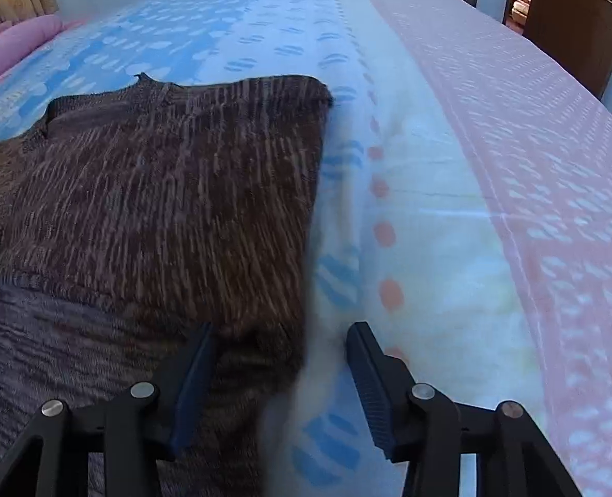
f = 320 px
From the viewpoint of this shot, is the spot at pixel x=399, y=239 under 400mm away? Return a boolean. True
Tell me the distance from the viewpoint to the spot at pixel x=467, y=189. Answer in millimeters. 168mm
How far is the spot at pixel x=523, y=314 from me, looking through this camera in millimeters? 120mm
what depth is the spot at pixel x=225, y=151 at
Answer in millimeters. 169mm
Find the distance between the spot at pixel x=256, y=145 and the camera. Answer in millimeters. 171mm
How far is the spot at pixel x=523, y=314 located from the spot at pixel x=467, y=189 in millimeters? 80mm
Along the viewing direction, how far away is the spot at pixel x=536, y=248 in millimeters? 141mm
